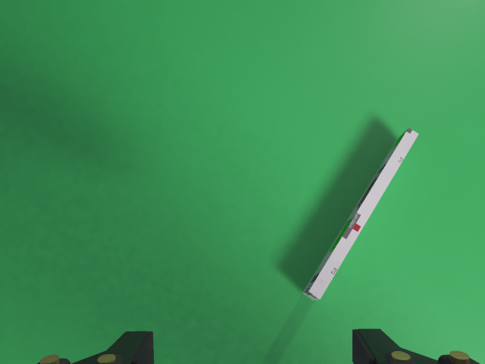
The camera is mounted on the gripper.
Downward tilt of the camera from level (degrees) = 72°
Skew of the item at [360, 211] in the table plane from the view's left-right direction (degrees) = 55°
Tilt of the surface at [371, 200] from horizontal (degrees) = 0°
